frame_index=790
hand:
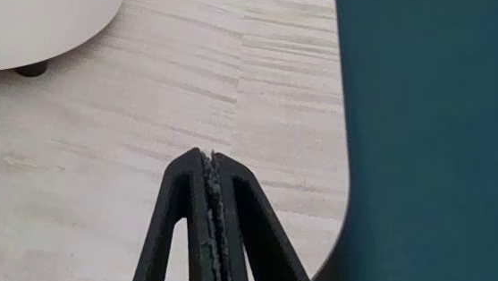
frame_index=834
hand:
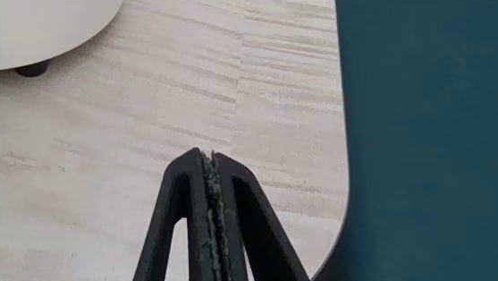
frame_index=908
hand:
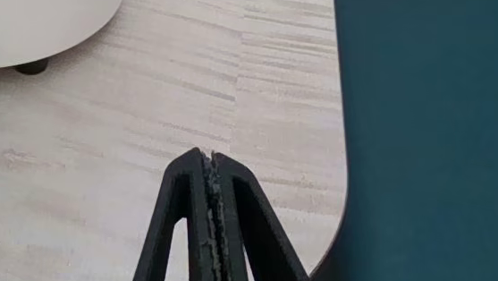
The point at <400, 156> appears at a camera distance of 79.4 cm.
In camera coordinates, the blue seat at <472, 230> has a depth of 72.4 cm.
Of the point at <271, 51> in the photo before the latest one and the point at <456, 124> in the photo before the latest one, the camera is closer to the point at <271, 51> in the photo before the latest one.
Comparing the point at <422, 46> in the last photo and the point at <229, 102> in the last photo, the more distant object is the point at <422, 46> in the last photo.
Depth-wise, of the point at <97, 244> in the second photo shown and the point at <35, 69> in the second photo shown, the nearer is the point at <97, 244> in the second photo shown.
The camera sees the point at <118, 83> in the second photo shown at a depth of 34.3 cm.
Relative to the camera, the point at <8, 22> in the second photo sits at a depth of 29.2 cm.
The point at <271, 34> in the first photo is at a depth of 41.0 cm.
